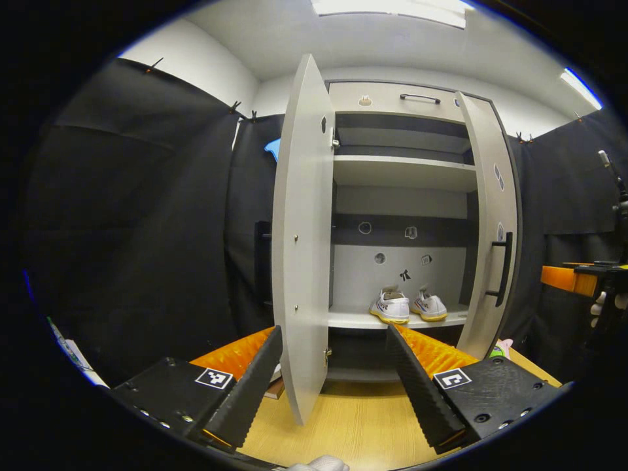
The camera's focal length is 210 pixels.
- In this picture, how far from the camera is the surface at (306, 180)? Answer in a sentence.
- From the viewpoint of this photo, the surface at (306, 180) is 280 mm away.
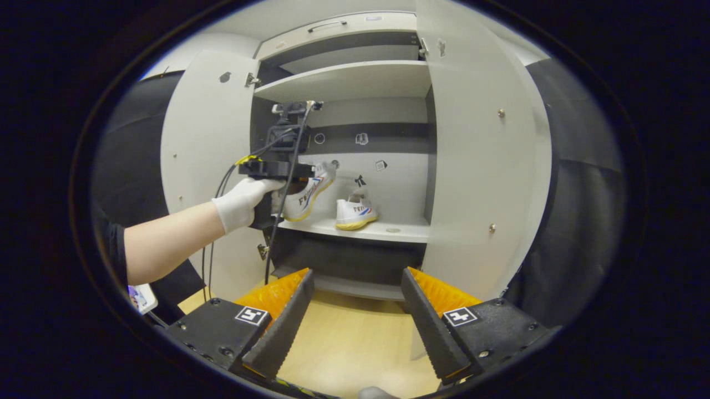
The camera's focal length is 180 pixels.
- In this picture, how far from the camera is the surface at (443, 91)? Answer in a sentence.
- From the viewpoint of this photo, the surface at (443, 91) is 198 mm away.
